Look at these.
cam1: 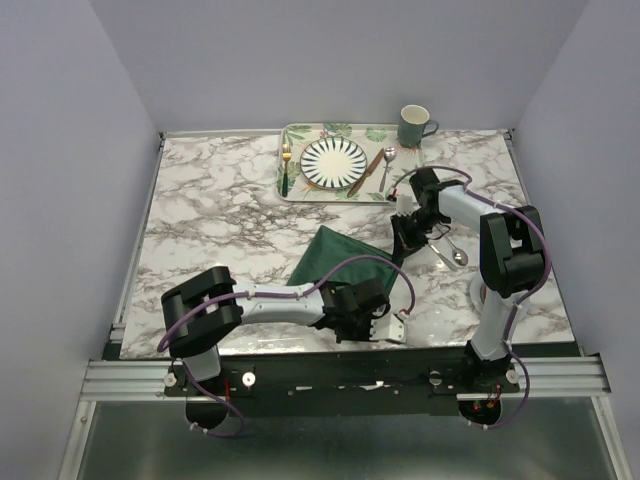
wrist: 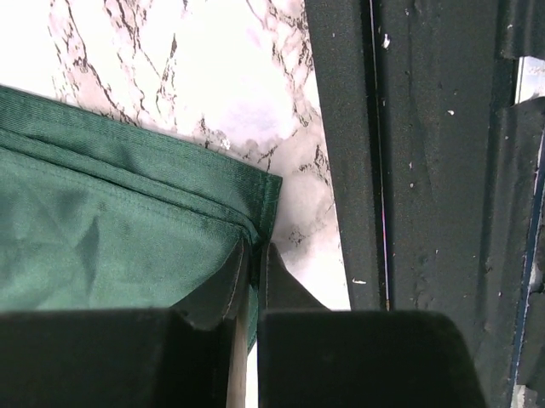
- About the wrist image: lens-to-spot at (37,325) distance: 3 cm
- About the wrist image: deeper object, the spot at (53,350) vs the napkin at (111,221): the napkin at (111,221)
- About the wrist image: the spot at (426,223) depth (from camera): 15 cm
